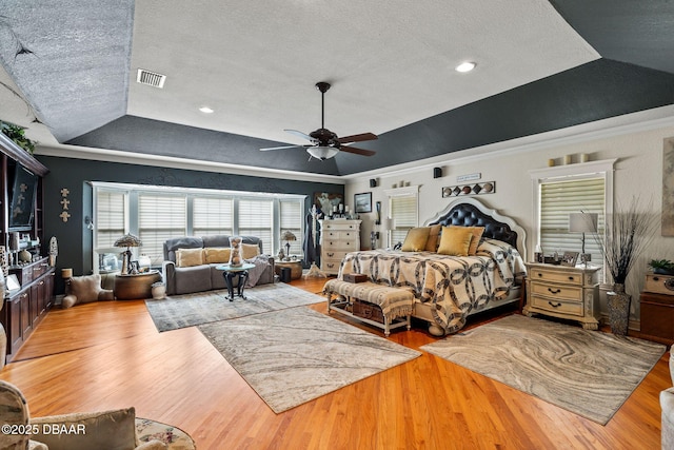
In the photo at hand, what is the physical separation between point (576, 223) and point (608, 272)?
0.92 m

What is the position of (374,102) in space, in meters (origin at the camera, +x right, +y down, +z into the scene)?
(0.49, -1.61, 4.15)

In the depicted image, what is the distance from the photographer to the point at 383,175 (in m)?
7.44

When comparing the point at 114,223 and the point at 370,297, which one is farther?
the point at 114,223

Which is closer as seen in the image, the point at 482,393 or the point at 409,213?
the point at 482,393

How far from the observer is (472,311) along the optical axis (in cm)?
402

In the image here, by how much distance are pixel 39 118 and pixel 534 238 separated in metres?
6.66

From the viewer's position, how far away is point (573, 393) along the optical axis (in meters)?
2.42

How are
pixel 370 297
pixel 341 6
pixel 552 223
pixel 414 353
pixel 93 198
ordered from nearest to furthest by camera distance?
pixel 341 6, pixel 414 353, pixel 370 297, pixel 552 223, pixel 93 198

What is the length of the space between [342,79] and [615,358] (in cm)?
389

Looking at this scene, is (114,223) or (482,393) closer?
(482,393)

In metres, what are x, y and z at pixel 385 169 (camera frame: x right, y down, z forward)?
(1.08, -1.23, 6.93)

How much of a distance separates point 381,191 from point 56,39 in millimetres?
6171

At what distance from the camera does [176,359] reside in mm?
3064

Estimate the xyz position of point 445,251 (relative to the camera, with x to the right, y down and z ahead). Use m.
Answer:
(1.61, 0.39, 4.65)

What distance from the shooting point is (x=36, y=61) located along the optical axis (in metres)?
2.41

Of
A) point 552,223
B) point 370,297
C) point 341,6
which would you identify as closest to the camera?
point 341,6

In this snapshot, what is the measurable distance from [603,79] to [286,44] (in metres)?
3.23

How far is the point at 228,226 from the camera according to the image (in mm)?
7324

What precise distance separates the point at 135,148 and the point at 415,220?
17.7 feet

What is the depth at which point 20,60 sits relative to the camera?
2.32 meters

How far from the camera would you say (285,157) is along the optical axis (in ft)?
22.3

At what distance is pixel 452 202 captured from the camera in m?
5.89
